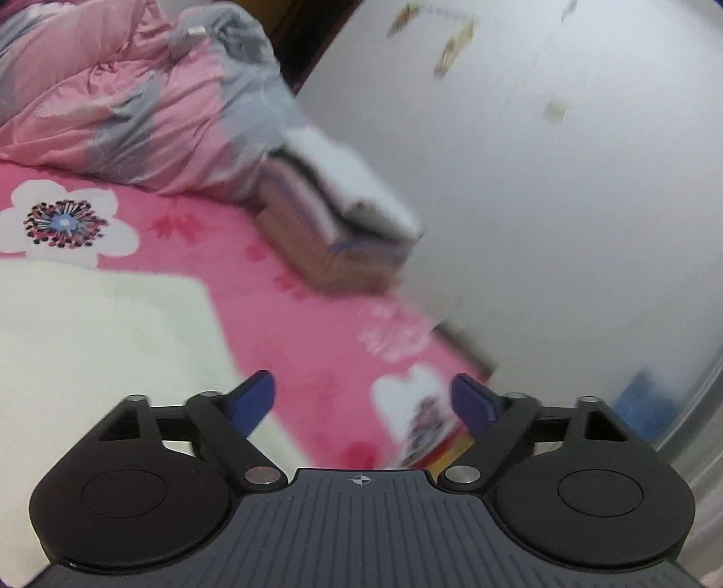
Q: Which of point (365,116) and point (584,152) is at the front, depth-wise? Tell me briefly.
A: Point (584,152) is nearer.
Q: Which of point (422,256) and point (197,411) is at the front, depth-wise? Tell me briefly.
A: Point (197,411) is nearer.
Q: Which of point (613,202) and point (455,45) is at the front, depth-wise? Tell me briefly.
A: Point (613,202) is nearer.
